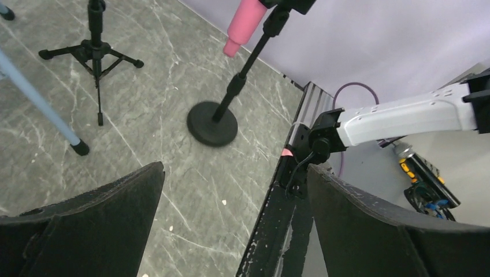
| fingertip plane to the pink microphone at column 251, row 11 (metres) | 0.222 |
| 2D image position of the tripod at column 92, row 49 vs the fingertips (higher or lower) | higher |
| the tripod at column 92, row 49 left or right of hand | left |
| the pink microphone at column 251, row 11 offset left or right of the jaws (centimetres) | 1.2 to the right |
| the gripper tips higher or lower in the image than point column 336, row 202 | higher |
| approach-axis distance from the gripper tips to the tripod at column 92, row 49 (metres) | 0.273 |
